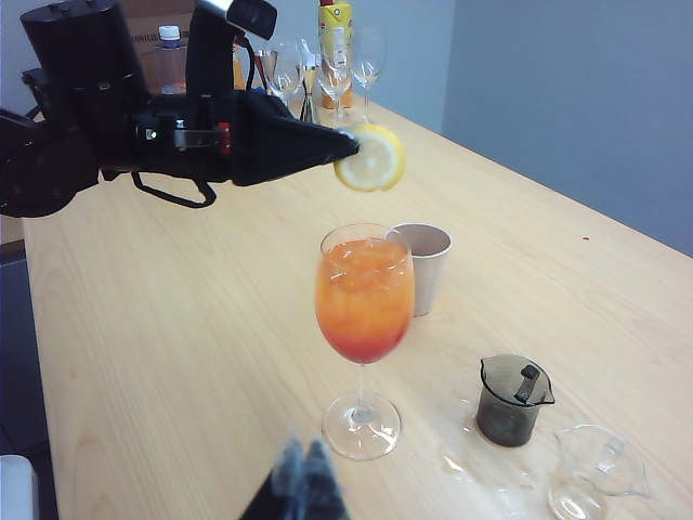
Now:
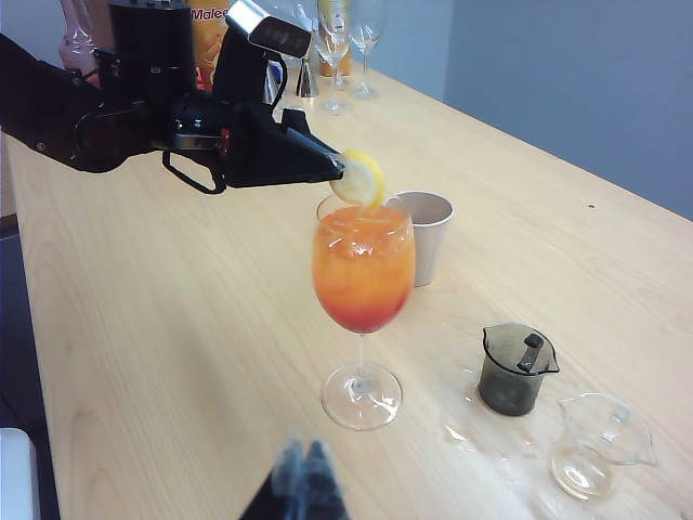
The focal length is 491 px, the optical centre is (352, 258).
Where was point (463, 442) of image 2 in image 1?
[461, 473]
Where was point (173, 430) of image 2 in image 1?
[175, 458]
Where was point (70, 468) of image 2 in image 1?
[73, 494]
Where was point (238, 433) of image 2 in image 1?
[239, 462]
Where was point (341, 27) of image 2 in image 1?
[343, 63]
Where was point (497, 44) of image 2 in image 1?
[495, 79]
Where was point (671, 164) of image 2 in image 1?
[666, 196]
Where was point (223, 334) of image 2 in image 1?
[225, 362]
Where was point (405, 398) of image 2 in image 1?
[404, 428]
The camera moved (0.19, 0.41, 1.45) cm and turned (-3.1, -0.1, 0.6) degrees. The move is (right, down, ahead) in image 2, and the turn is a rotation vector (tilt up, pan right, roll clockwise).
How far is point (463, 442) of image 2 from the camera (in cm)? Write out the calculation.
Same point in image 1: (461, 473)
Lens distortion: small
Without the rotation = (461, 473) rotated by (3.1, 0.1, -0.6) degrees = (462, 441)
Shift in x = 462 - 463 = -1 px, too small to triangulate
Depth ≈ 41.8 cm
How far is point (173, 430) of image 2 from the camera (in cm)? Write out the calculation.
Same point in image 1: (175, 458)
Lens distortion: small
Without the rotation = (175, 458) rotated by (3.1, 0.1, -0.6) degrees = (181, 429)
Shift in x = 181 - 173 = 8 px, too small to triangulate
Depth ≈ 43.0 cm
